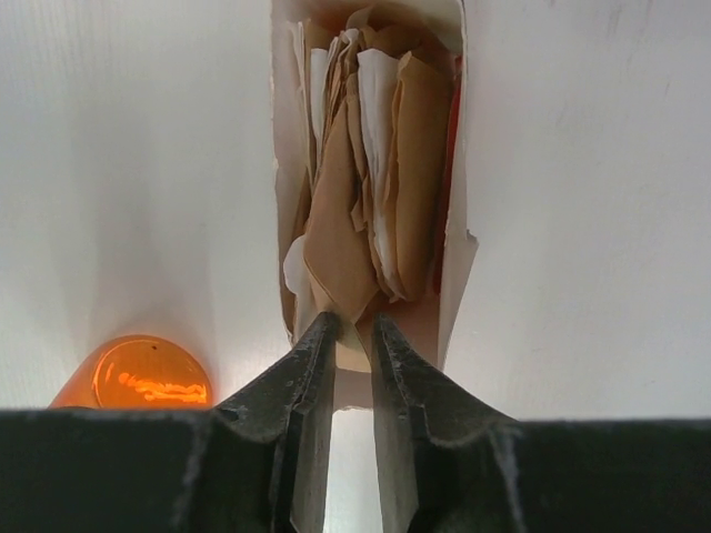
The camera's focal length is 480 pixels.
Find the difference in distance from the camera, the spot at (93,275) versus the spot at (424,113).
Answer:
~144 millimetres.
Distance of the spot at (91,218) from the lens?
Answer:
~291 millimetres.
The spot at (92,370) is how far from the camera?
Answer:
~313 millimetres.
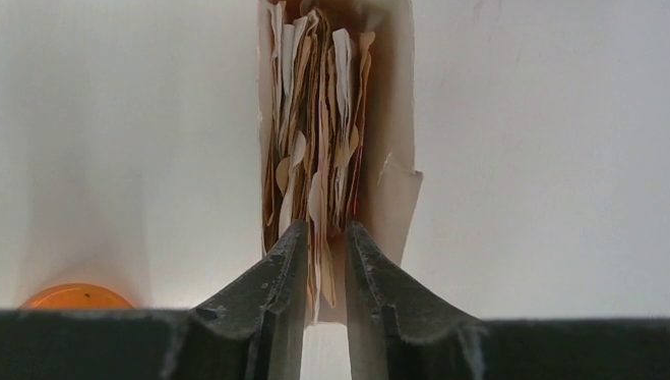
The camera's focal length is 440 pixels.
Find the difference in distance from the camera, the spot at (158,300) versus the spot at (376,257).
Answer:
~195 millimetres.
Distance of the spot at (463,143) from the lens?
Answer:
~313 millimetres.
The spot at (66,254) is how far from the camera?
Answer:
~285 millimetres.
